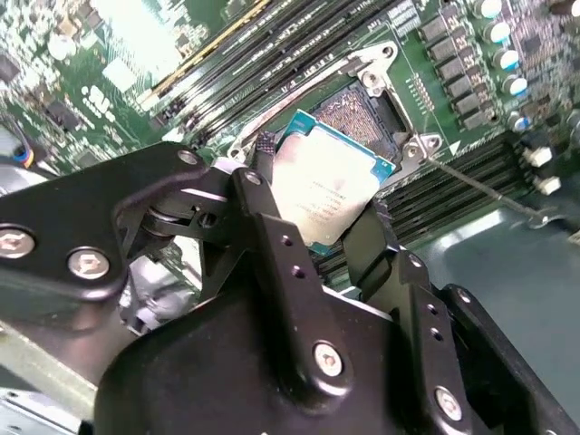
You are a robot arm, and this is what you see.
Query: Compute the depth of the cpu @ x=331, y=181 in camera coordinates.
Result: Around 14.0 cm
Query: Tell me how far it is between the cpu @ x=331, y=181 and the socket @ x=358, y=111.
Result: Around 6.3 cm
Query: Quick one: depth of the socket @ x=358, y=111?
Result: Around 18.5 cm
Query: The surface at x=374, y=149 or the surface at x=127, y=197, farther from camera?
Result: The surface at x=374, y=149
